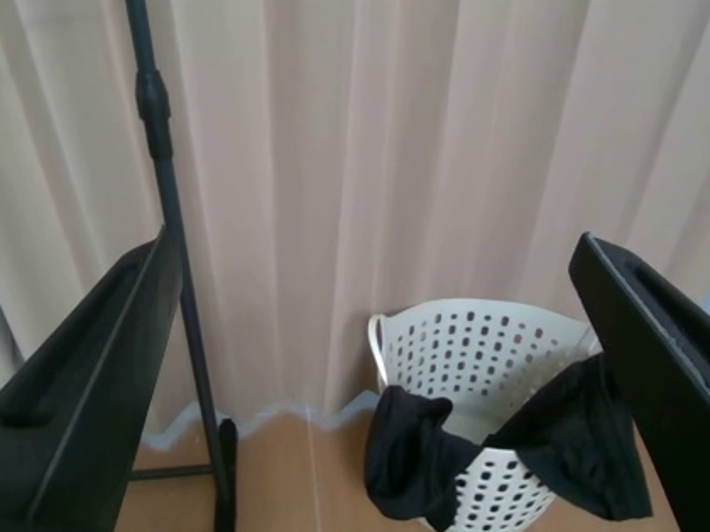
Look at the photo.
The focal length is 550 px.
Range to the spot at [453, 147]? Use m. Return JSON. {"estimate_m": 0.905}
the camera and the spot at [103, 22] less than 0.5 m apart? Return JSON. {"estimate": false}
Please report the distance between the lens and the spot at [278, 372]. Use m. Return JSON. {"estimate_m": 1.242}
How much more distant than the spot at [562, 56] is the spot at [529, 348]? Use m. Return JSON. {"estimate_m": 0.316}
how far away is the spot at [278, 372] from the spot at [529, 348]
Use m. Return JSON. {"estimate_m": 0.547}
At what distance from the camera does the spot at [340, 357] appear? Use m. Return JSON. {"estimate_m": 1.166}
Along the viewing direction, how far away is the spot at [426, 179]? Use m. Return JSON. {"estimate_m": 0.941}
